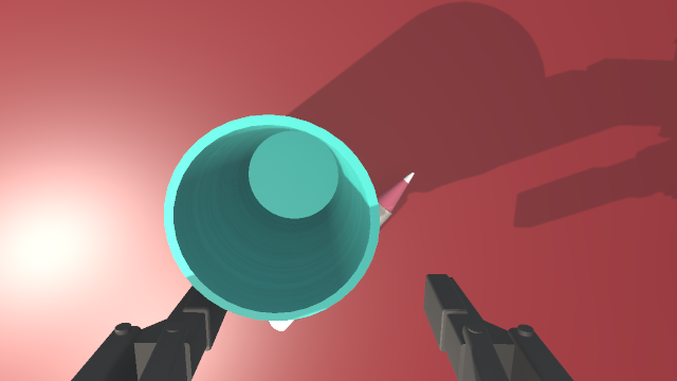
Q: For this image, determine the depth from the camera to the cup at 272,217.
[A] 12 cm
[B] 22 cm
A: [B]
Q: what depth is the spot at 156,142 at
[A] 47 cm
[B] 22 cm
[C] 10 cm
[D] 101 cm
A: [B]
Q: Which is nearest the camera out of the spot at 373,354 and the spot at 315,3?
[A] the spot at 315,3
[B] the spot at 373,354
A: [A]
